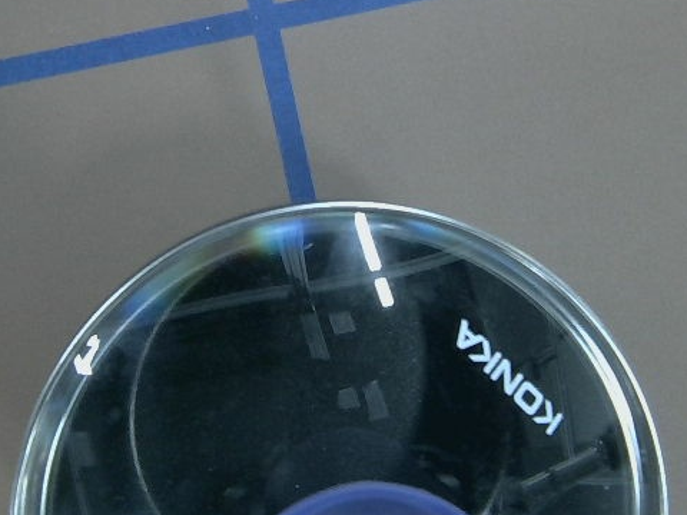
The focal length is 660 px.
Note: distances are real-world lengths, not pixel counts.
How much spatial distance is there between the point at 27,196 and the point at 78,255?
30 mm

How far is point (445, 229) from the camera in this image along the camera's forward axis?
215 mm

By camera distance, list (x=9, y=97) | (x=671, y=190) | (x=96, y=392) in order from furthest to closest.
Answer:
(x=671, y=190), (x=9, y=97), (x=96, y=392)

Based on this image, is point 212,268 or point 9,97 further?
point 9,97

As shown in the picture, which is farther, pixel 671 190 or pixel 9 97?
pixel 671 190

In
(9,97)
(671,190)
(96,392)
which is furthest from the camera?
(671,190)

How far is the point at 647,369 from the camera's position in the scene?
0.28 m

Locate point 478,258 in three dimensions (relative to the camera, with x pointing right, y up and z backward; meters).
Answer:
(0.044, 0.000, -0.220)

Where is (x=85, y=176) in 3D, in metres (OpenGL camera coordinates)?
(-0.100, 0.031, -0.253)

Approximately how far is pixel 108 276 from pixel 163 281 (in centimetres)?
5.5

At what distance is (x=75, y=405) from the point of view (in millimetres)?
212

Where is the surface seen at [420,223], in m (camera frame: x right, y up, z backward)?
(0.025, 0.011, -0.214)

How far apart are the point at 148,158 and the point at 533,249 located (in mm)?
158

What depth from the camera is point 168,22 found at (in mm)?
252

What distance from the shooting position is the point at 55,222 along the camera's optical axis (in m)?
0.25

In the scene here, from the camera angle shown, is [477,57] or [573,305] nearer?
[573,305]

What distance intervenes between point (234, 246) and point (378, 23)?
0.11 metres

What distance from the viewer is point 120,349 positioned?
21.5cm

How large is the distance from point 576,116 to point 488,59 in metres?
0.04

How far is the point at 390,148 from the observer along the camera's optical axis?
0.26 meters

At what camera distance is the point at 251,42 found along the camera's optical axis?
255 millimetres

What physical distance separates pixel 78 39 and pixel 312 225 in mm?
123

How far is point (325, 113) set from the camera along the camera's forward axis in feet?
0.85
